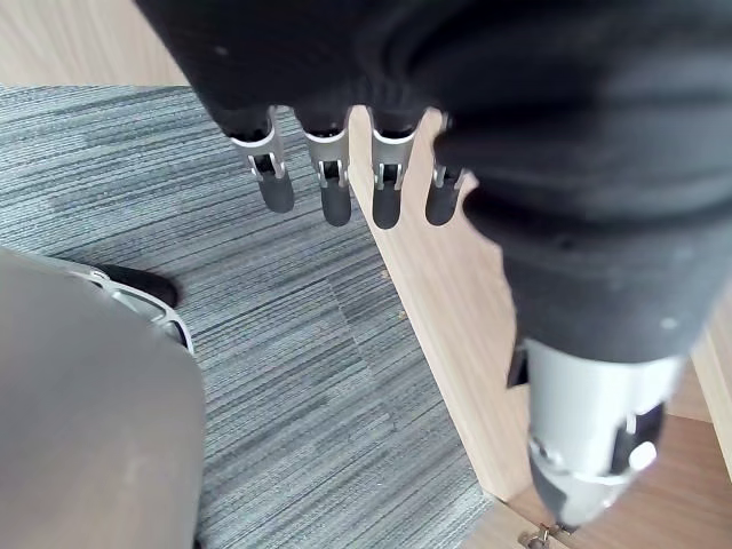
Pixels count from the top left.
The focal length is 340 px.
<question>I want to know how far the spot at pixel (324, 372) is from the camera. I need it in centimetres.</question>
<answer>60.5</answer>
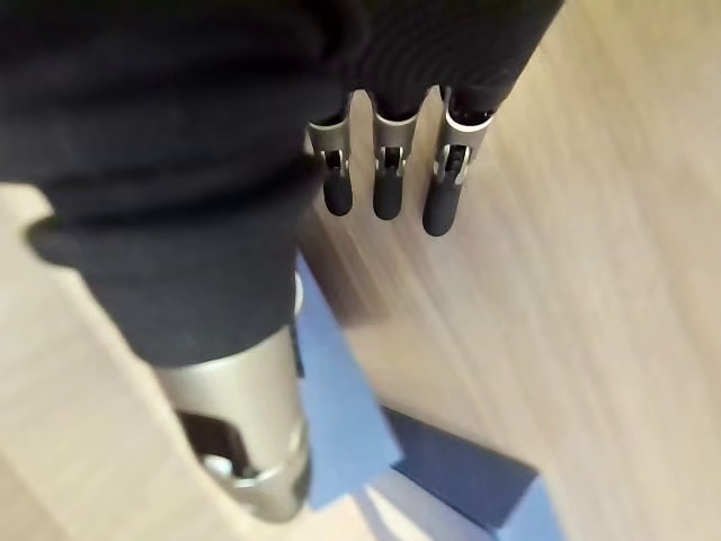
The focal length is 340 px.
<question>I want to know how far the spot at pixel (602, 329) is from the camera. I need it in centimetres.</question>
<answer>10.3</answer>
